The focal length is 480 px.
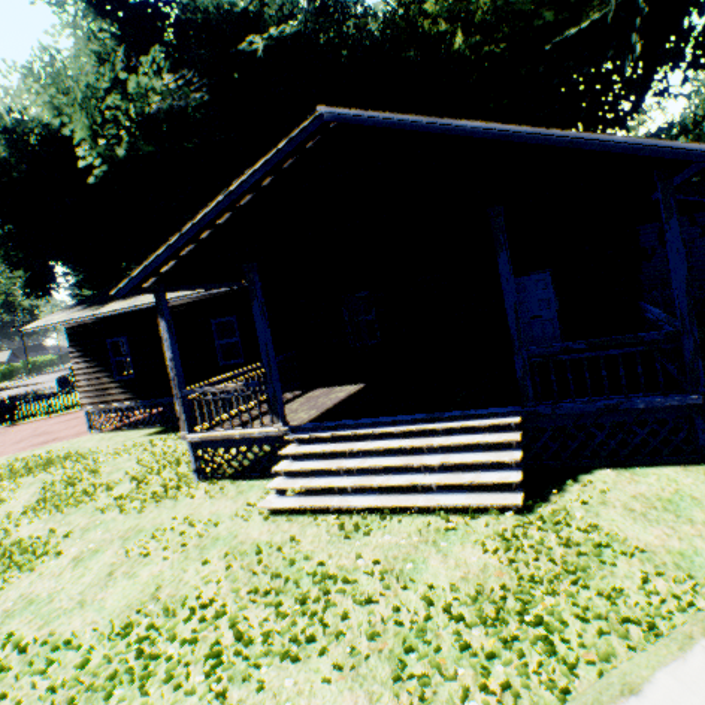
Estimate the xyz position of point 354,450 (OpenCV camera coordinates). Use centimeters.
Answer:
(8, 172, 875)

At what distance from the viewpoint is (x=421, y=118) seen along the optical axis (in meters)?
7.22

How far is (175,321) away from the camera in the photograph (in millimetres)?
17409

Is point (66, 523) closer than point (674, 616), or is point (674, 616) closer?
point (674, 616)

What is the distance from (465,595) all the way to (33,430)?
24490mm

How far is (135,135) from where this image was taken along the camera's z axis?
17.2 m

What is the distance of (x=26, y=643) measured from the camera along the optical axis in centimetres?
641

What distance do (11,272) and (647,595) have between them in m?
32.3

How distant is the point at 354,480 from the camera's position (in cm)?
836

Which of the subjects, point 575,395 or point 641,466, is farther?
point 575,395

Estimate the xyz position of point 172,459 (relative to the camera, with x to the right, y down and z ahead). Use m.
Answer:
(-4.83, 2.84, 13.76)

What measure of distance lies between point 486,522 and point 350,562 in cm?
192

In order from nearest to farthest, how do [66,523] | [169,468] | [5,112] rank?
[66,523] → [169,468] → [5,112]

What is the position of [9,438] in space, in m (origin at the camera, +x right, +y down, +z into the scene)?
(-15.21, 3.71, 23.08)

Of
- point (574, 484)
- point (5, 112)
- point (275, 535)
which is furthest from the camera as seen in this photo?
point (5, 112)

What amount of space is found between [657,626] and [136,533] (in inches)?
322

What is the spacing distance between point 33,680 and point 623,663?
5857 mm

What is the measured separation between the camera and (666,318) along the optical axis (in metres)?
8.02

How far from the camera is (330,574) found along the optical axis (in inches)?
248

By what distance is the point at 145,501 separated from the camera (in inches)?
422

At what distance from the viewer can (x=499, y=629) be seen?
4.74 meters

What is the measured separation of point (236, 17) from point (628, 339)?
21.3 m

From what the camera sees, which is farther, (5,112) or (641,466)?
(5,112)
